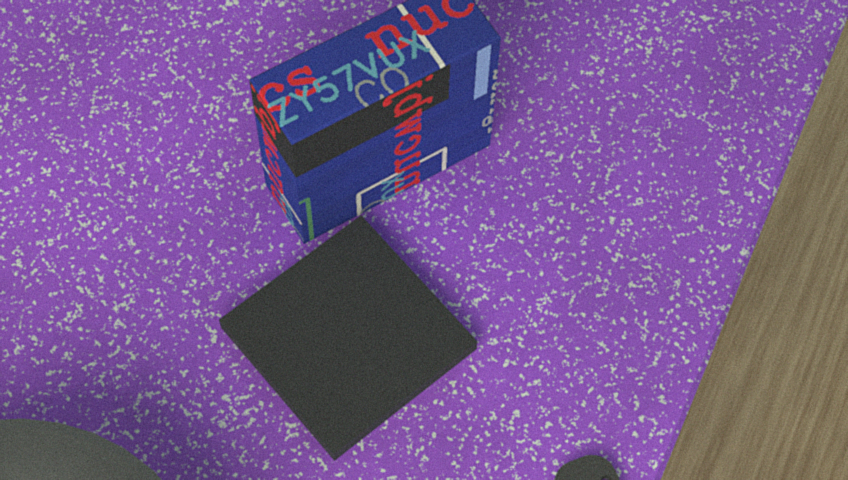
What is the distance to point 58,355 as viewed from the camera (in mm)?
578

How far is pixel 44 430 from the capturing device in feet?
1.717

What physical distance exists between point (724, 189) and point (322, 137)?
163 mm

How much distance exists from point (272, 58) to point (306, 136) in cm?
10.9

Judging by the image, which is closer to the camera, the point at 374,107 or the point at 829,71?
the point at 374,107

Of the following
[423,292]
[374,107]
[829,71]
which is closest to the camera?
[374,107]

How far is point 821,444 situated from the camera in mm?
1214

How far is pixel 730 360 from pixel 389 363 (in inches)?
28.19

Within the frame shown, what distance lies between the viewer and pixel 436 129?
58.1cm

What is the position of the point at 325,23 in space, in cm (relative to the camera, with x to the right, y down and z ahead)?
(-3.8, -8.4, 64.1)

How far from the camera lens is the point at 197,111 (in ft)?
2.043

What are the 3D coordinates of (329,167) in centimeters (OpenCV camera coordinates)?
(-3.2, -2.5, 55.9)

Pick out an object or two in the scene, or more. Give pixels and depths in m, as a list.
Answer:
- box (376,110): 0.544 m

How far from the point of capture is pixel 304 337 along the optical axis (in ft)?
1.885

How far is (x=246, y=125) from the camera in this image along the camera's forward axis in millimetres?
620

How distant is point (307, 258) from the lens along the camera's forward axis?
1.929 feet

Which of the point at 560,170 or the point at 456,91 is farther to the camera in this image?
the point at 560,170

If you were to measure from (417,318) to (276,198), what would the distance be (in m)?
0.071
